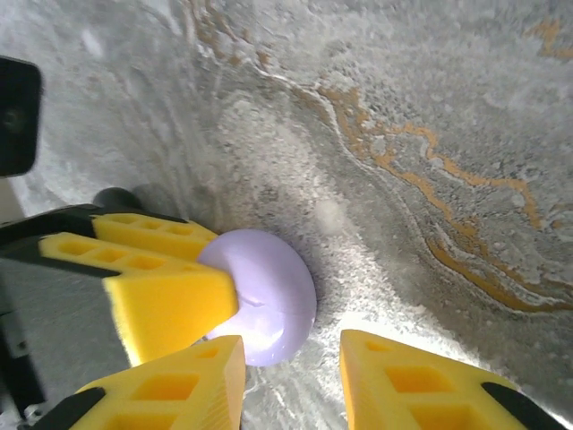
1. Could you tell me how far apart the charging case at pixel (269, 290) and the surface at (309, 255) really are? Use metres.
about 0.019 m
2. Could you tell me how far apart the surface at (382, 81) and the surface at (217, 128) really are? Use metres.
about 0.077 m
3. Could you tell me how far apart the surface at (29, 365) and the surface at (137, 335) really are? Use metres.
about 0.050 m
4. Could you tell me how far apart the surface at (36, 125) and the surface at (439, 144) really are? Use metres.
about 0.154 m
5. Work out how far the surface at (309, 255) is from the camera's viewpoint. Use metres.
about 0.125 m
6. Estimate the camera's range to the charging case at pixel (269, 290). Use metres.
about 0.116 m
